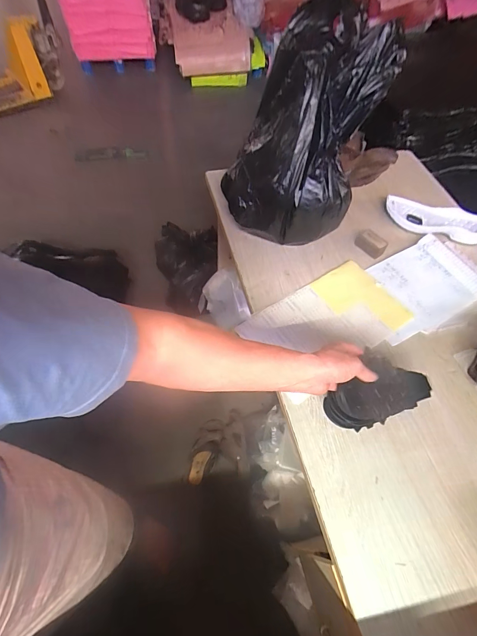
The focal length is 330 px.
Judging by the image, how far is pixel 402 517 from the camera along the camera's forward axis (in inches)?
20.66

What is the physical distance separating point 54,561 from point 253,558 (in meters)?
0.840

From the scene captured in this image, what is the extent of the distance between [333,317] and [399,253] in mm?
274

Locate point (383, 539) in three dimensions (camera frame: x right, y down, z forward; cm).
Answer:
(23.1, 35.5, 50.7)

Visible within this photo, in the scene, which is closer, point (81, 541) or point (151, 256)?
point (81, 541)

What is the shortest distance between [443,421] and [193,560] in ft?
3.045

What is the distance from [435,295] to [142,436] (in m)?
1.047

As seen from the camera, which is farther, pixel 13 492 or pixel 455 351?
pixel 455 351

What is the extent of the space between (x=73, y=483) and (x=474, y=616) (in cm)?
63.3

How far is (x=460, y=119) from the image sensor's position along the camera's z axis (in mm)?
1155

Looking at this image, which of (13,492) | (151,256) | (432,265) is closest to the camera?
(13,492)

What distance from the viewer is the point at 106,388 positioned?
0.960 ft

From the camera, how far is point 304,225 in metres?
0.769

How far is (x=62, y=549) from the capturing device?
0.427 m

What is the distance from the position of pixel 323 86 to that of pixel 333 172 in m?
0.148

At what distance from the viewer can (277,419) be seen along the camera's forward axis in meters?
1.093

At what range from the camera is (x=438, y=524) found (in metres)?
0.522

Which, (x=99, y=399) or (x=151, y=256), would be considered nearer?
(x=99, y=399)

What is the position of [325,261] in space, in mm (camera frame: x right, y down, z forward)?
(215, -137, 837)

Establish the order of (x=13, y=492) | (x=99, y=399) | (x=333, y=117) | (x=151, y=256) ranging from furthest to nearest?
(x=151, y=256), (x=333, y=117), (x=13, y=492), (x=99, y=399)

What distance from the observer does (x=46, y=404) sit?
242 mm

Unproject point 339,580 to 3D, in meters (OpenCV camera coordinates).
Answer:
(0.158, 0.411, 0.491)

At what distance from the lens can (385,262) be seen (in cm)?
83.2
